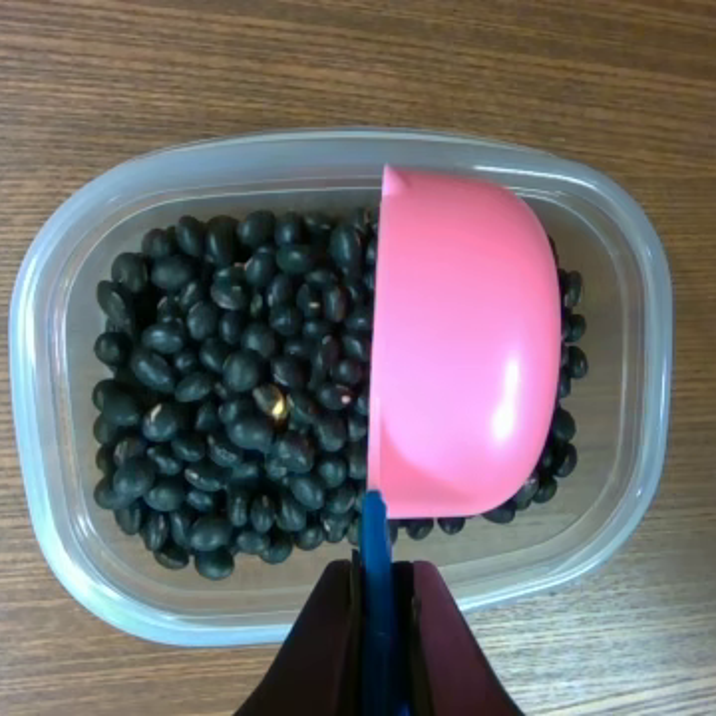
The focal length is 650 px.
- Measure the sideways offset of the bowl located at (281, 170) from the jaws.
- left: 2.3cm
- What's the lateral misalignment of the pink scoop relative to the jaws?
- right: 1.5cm
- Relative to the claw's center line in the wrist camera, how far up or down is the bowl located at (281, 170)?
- up: 5.0cm
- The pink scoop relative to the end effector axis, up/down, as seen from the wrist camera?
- up: 2.7cm
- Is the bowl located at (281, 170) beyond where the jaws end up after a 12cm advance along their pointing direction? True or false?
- false
